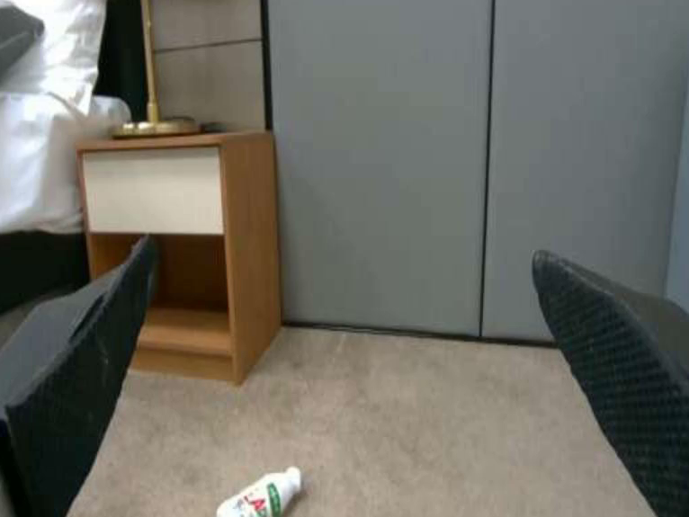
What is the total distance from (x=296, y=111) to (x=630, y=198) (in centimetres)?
80.2

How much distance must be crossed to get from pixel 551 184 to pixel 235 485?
859 millimetres

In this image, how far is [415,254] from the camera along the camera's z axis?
1.168 metres

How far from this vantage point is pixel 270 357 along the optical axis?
1116 mm

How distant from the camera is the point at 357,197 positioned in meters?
1.170

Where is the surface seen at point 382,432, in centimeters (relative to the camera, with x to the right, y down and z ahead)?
(7.1, 24.8, 83.4)

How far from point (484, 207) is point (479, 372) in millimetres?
304

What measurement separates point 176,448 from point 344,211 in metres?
0.615

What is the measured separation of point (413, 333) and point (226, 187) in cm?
58.9

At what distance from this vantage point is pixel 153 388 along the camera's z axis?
988 mm

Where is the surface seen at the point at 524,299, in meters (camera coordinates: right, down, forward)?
(0.448, 0.079, 1.129)

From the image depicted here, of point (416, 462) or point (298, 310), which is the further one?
point (298, 310)

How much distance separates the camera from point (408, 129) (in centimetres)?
111.3

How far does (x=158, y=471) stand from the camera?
2.426ft

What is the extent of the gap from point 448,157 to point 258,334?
0.576 meters

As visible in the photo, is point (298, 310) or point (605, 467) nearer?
point (605, 467)

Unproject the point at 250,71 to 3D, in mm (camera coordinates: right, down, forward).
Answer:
(-250, -370, 1156)

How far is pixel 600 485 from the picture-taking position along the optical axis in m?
0.712

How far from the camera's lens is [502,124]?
1.067 m

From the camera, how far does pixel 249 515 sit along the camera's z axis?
601 millimetres

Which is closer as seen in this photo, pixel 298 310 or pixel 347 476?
pixel 347 476
